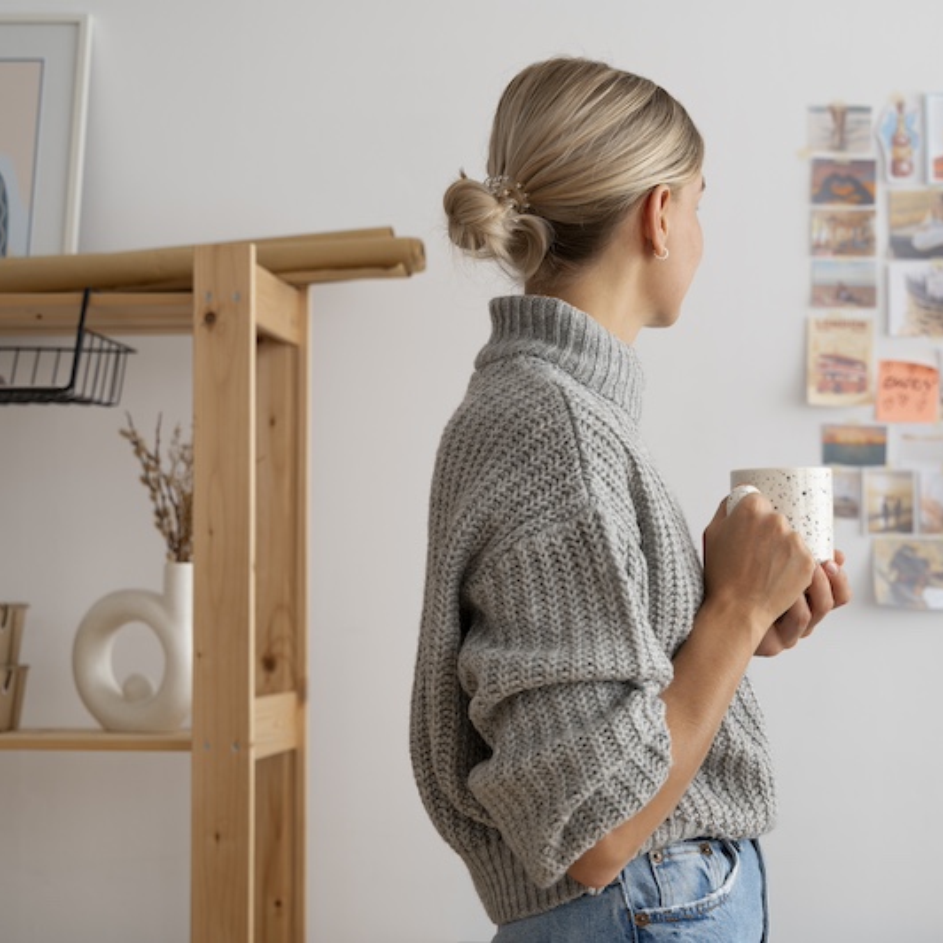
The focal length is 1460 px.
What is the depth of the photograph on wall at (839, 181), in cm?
215.6
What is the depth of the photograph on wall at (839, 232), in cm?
215.4
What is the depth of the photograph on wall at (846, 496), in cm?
214.1
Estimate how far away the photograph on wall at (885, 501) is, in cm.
214.1
